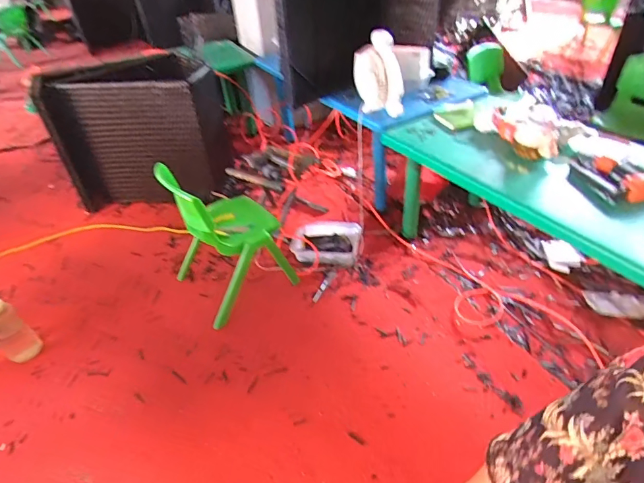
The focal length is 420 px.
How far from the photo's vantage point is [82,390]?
1453 mm

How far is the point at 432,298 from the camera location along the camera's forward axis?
1636 mm

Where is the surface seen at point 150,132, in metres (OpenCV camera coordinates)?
(-0.896, -0.570, 2.224)

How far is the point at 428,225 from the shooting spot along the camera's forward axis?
204.0 cm

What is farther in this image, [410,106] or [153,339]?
[410,106]

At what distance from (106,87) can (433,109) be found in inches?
61.11

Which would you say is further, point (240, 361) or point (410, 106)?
point (410, 106)

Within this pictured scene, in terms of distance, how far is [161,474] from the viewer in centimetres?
120.0

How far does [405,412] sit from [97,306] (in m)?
1.35

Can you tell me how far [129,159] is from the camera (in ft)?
7.66

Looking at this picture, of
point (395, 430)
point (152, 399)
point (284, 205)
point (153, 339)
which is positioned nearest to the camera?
point (395, 430)

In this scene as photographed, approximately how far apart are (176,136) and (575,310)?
2.00 meters

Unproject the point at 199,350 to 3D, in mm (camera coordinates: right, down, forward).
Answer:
(-444, 397, 1536)

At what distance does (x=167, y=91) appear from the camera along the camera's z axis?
204.6cm

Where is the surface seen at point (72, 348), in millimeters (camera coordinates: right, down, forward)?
(-921, 396, 1572)

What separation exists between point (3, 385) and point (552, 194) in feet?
6.40

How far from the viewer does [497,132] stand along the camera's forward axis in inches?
62.22

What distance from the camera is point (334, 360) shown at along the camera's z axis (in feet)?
4.70

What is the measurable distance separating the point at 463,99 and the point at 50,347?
1943 millimetres

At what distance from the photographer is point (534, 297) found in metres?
1.63

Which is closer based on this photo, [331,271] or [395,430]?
[395,430]

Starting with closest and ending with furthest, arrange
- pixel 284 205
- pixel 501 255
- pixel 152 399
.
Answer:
pixel 152 399
pixel 501 255
pixel 284 205

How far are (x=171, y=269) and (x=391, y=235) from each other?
103.0 cm
